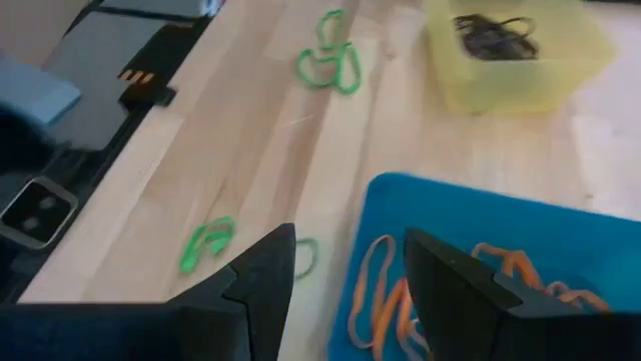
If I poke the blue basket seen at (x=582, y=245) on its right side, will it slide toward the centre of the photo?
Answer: yes
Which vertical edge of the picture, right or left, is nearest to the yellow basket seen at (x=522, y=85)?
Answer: right
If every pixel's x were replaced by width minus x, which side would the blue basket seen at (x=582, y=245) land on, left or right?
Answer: left
